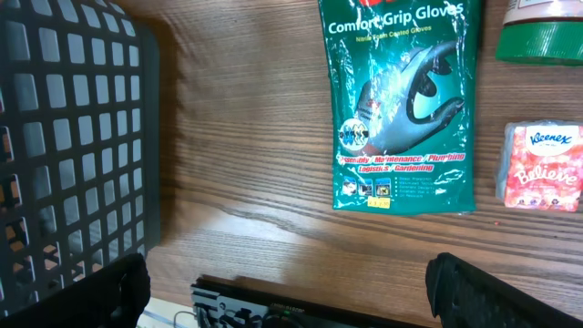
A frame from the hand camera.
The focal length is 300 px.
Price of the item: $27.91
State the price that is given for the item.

The price of the item is $27.91.

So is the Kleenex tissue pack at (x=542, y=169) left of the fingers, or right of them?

right

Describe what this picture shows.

A packet of Comfort Grip gloves, a small pink Kleenex pack, a container with a green lid and part of a dark slotted basket are seen from above, with dark gripper parts at the bottom edge.

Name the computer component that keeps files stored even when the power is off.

A hard drive or SSD

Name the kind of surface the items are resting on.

A brown wood-grain surface

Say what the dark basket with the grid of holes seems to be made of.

Plastic

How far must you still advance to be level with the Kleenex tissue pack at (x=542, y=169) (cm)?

14.8

